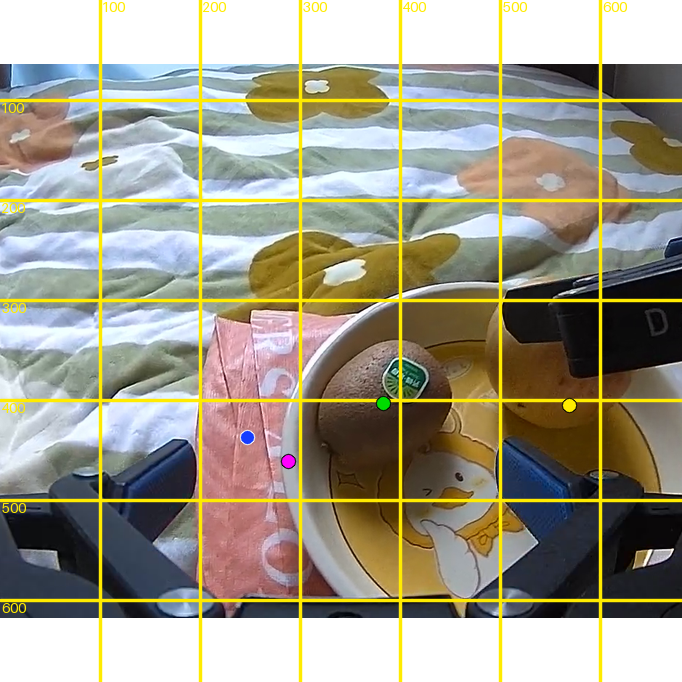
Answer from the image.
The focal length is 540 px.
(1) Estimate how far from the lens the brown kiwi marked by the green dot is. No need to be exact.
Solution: 22 centimetres.
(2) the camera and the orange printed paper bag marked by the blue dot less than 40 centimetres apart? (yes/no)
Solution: Yes.
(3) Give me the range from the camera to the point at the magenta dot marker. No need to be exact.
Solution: 21 centimetres.
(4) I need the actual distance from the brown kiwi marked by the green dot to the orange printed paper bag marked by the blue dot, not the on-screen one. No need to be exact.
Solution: 7 centimetres.
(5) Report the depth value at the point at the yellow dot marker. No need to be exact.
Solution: 22 centimetres.
